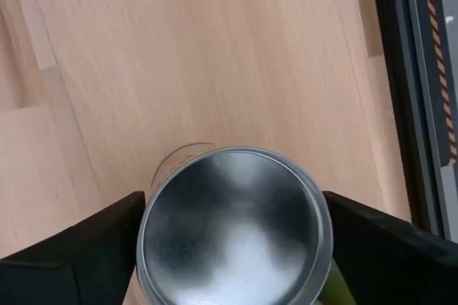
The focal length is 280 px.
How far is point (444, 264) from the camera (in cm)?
5.6
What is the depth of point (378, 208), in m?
0.213
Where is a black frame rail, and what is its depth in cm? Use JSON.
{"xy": [416, 110], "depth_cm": 24.1}
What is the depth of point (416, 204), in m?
0.257
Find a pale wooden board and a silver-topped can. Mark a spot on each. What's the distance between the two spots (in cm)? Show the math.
Pale wooden board: pixel (194, 76), depth ≈ 18.6 cm
Silver-topped can: pixel (236, 228), depth ≈ 9.8 cm
Offset across the image ≈ 8.1 cm
Depth offset = 18.6 - 9.8 = 8.8 cm
Distance = sqrt(offset across the image^2 + depth offset^2) = sqrt(8.1^2 + 8.8^2) = 12.0 cm
